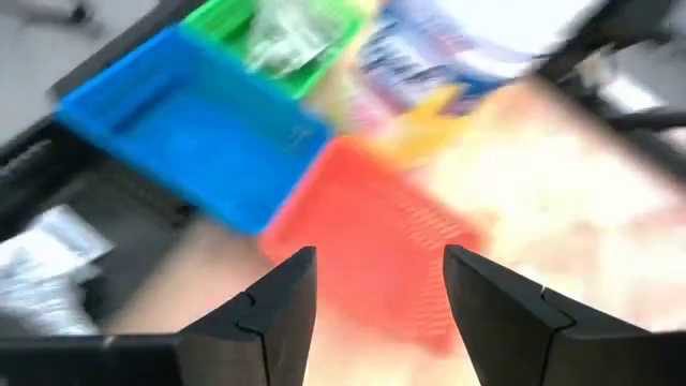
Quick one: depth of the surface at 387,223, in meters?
approximately 0.323m
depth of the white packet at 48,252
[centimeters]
approximately 21.0cm
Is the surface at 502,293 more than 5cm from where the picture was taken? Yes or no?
yes
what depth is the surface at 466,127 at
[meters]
approximately 0.429m
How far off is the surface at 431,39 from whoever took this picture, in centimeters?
approximately 19.9cm
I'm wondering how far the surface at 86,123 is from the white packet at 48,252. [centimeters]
approximately 8.2cm
